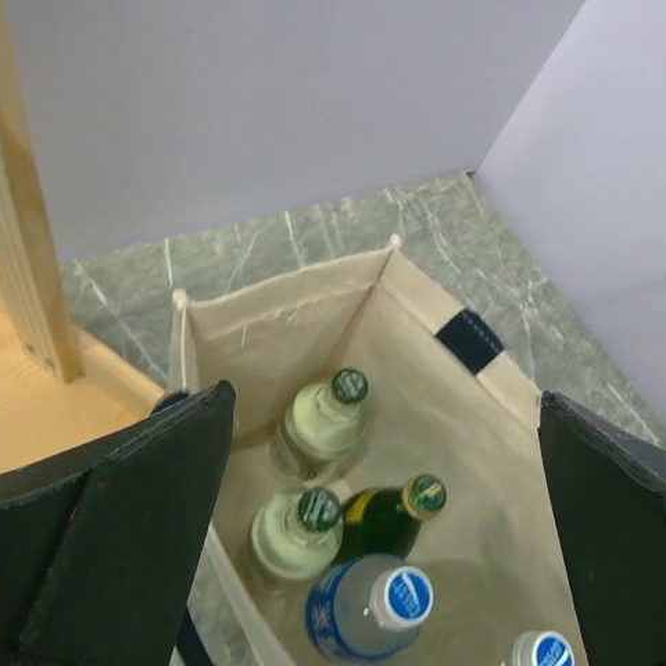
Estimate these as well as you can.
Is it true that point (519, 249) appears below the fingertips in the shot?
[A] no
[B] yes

A

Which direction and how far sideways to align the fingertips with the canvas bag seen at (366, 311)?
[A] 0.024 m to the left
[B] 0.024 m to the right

A

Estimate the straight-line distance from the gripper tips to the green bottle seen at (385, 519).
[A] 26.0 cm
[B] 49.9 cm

A

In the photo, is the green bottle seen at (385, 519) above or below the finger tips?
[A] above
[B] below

B

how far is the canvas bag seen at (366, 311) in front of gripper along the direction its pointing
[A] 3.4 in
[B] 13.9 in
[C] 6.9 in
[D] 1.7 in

C

